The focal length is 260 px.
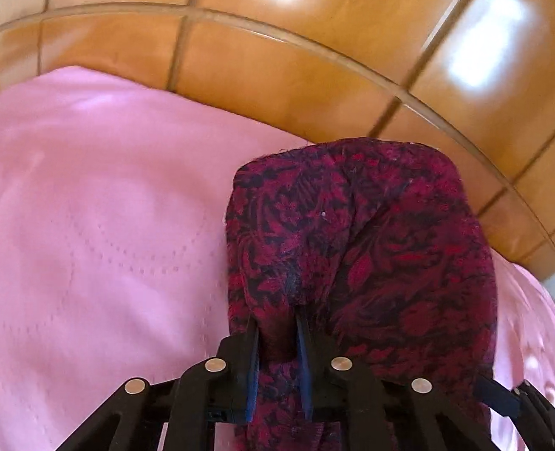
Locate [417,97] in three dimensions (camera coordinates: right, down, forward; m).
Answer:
(0.247, -0.235, 0.383)

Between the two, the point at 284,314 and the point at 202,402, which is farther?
the point at 284,314

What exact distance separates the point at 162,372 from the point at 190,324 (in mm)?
41

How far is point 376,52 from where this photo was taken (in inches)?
13.31

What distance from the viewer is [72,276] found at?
152 millimetres

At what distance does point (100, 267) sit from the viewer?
168 millimetres

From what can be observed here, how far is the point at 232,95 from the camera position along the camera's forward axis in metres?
0.43

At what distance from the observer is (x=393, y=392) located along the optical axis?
0.07 m

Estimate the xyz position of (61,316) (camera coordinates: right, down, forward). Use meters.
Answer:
(-0.155, 0.060, 0.131)

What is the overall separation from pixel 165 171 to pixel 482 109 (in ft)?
1.80

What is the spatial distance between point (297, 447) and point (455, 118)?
54.8 cm

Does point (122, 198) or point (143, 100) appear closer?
point (122, 198)

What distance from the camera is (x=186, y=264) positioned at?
19.9cm

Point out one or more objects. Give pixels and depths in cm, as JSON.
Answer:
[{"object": "wooden headboard", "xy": [278, 74], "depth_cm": 39.6}, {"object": "pink bed", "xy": [66, 244], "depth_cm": 16.5}]

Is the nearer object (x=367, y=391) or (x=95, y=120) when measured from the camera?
(x=367, y=391)

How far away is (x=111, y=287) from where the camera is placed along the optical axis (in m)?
0.16

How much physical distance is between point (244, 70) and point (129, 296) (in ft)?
1.30

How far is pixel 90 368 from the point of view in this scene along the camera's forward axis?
120 millimetres
